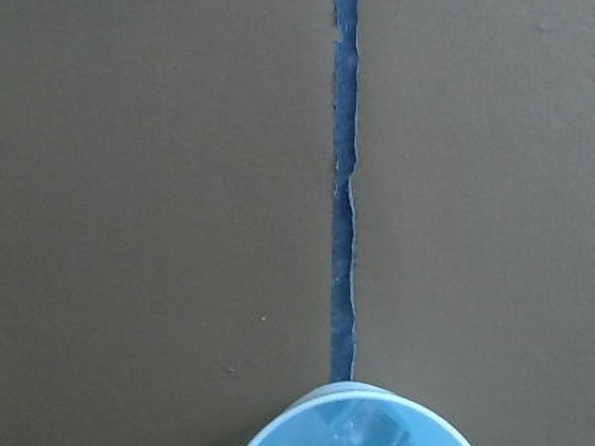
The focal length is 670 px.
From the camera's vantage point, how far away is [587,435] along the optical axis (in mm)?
255

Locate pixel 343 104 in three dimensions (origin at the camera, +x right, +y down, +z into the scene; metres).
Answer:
(0.019, -0.047, 0.270)

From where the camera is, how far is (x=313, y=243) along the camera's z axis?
0.266m

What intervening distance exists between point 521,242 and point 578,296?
31 mm

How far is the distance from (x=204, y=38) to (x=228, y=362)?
0.428ft

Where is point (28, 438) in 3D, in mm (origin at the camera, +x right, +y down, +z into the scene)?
(-105, 84, 266)

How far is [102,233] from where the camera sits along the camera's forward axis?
271 millimetres

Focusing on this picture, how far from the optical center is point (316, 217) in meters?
0.267

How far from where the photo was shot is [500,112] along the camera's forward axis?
26.7 centimetres

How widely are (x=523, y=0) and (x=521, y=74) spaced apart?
30 millimetres

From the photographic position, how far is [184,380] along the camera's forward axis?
0.265 metres

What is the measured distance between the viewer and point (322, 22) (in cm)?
27.3

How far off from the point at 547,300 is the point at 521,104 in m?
0.079

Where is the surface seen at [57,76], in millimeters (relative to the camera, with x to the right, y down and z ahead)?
(-96, -59, 276)

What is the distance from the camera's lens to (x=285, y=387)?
0.862ft

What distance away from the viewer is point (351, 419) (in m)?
0.252

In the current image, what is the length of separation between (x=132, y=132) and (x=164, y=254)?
51mm

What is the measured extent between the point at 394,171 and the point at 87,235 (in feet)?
0.410
